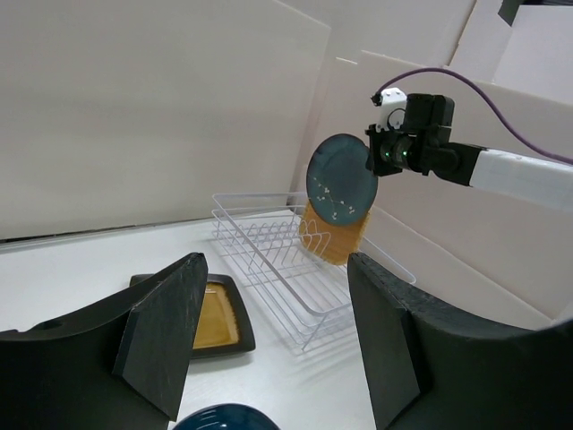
[request] Between the spot at x=29, y=316 and the spot at x=135, y=190, what's the distance? (in centimetres) Return JSON.
[reply] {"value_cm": 34.0}
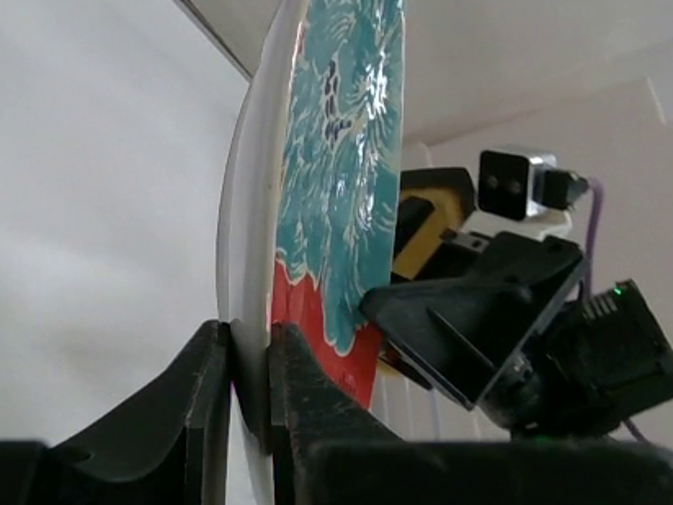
[request] Between the spot at x=655, y=72 and the spot at x=499, y=404, what's the distance? (in centimetres) Return JSON.
[reply] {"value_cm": 86.1}
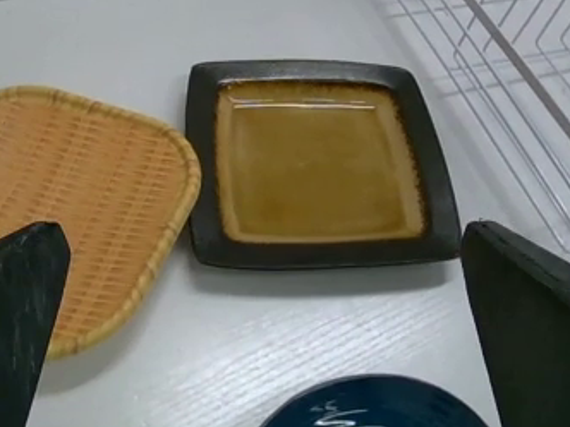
[request] Between the spot at x=139, y=270 and the spot at x=208, y=405, what's the distance? (in centimetres) Return JSON.
[reply] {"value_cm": 9.3}
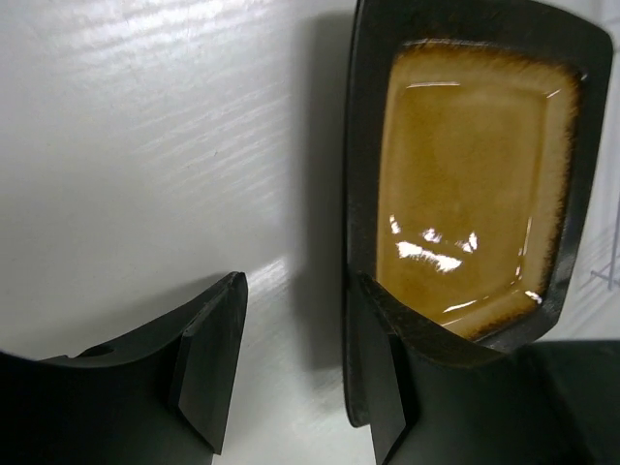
[request] Between the spot at x=434, y=21 and the spot at x=576, y=53, what's the distance? (in centimetres) Return JSON.
[reply] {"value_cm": 10.9}
